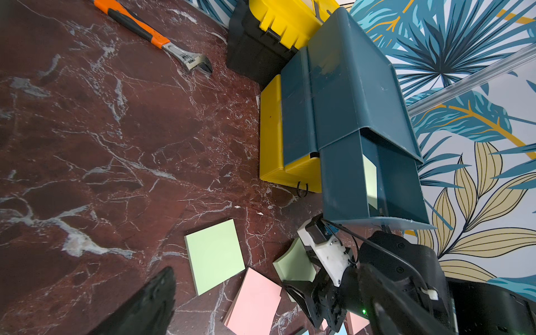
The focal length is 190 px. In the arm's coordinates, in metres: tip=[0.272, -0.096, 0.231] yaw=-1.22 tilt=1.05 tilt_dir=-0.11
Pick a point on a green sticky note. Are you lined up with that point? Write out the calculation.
Green sticky note: pixel (215, 254)
Spot straight below the gripper: (166, 262)
Gap right in the picture ≈ 0.065 m
Gap up in the picture ≈ 0.010 m
Picture right, in the arm's axes = (cos(yaw), sin(yaw)) = (cos(-1.22), sin(-1.22)) = (0.344, -0.939)
Picture up, in the arm's axes = (-sin(yaw), cos(yaw)) = (0.939, 0.344)
Move = gap right × picture right + gap up × picture up = 0.065 × (0.344, -0.939) + 0.010 × (0.939, 0.344) = (0.032, -0.058) m
New position = tip + move = (0.272, -0.096) + (0.032, -0.058) = (0.304, -0.154) m
Length of the move = √(0.032² + (-0.058)²) = 0.066 m
Lined up (within 0.02 m)? 0.066 ≥ 0.02, so no
